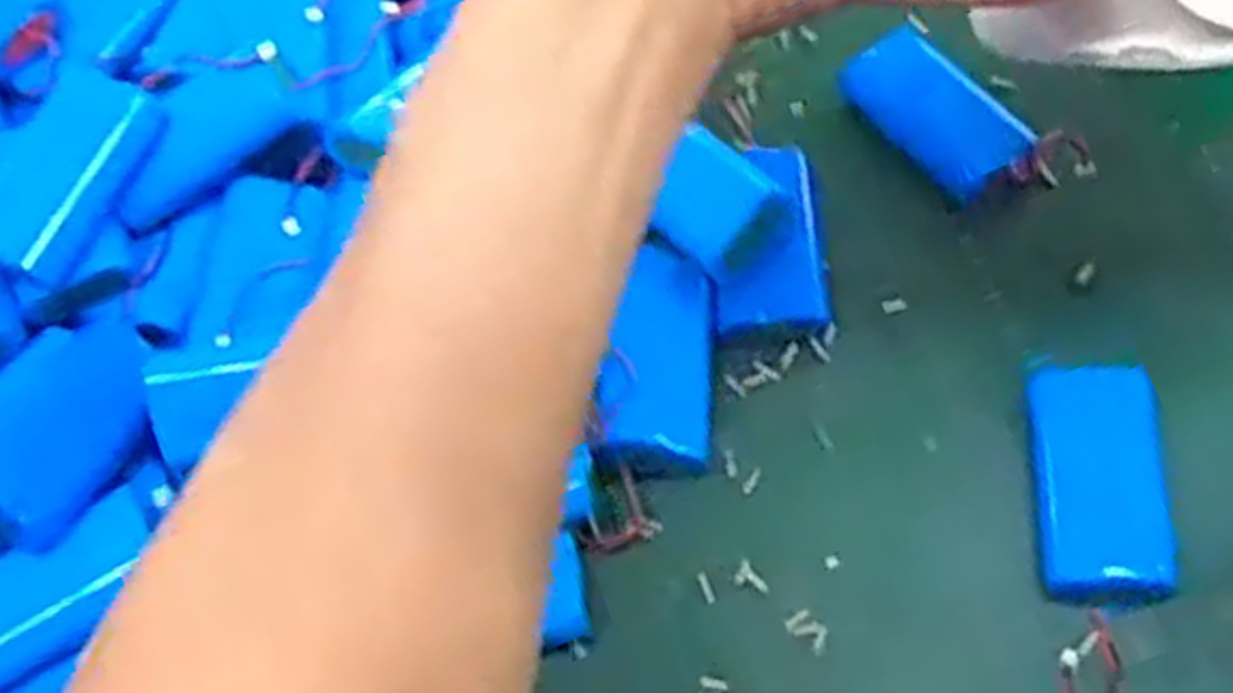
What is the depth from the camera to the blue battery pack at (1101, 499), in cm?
44.1
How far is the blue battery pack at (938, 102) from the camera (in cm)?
51.5
